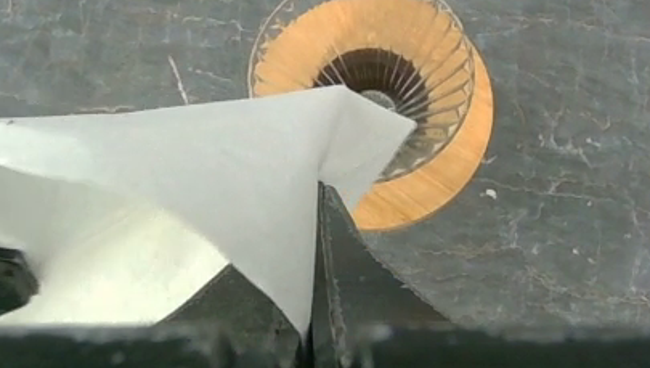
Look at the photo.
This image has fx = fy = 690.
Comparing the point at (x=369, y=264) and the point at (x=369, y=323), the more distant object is the point at (x=369, y=264).
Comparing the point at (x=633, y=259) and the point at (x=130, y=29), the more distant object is the point at (x=130, y=29).
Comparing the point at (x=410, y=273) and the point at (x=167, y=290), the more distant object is the point at (x=410, y=273).
